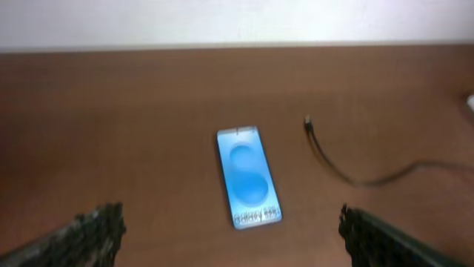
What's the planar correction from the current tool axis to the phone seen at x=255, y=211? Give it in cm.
2.7 cm to the right / 18.2 cm down
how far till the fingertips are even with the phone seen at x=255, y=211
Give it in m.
0.194 m
